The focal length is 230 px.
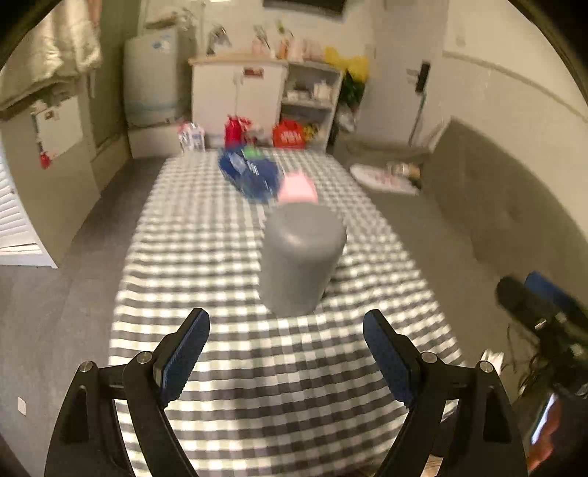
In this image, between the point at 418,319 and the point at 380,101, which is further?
the point at 380,101

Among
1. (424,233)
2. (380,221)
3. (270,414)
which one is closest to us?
(270,414)

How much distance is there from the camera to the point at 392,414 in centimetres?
15.7

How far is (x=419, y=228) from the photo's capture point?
751 mm

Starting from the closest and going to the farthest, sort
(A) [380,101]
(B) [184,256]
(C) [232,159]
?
(B) [184,256] → (C) [232,159] → (A) [380,101]

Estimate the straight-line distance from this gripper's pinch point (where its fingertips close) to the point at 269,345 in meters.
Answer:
0.091

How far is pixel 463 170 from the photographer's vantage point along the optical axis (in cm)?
76.7

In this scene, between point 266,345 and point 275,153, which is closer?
point 266,345

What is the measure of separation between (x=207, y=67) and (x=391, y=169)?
150.3 cm

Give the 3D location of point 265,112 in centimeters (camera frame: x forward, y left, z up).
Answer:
(158.0, 16.3, 112.2)

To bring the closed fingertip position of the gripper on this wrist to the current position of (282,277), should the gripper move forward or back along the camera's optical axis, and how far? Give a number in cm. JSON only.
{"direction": "forward", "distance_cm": 5.4}

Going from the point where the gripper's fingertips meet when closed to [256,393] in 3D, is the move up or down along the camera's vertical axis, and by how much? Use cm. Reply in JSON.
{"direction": "down", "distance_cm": 8.9}

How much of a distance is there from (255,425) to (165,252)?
8.65 inches

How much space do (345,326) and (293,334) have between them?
57 mm

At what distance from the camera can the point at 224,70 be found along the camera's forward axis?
1260 millimetres

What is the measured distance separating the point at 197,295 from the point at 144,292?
64 mm

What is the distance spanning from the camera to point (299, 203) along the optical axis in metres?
0.182

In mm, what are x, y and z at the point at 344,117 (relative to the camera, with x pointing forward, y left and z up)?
(1899, -584, 1323)

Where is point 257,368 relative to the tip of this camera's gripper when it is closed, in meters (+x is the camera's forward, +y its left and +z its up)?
(0.053, 0.025, -0.071)

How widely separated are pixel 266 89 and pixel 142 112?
1.006 meters

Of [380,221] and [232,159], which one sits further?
[380,221]

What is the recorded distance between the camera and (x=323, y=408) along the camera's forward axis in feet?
0.532

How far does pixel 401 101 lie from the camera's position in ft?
4.075

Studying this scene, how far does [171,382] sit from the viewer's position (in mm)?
64

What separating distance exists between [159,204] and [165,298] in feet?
0.594

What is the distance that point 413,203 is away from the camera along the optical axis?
88.7 centimetres

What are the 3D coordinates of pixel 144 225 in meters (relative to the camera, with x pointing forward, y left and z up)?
(0.282, 0.205, 0.037)
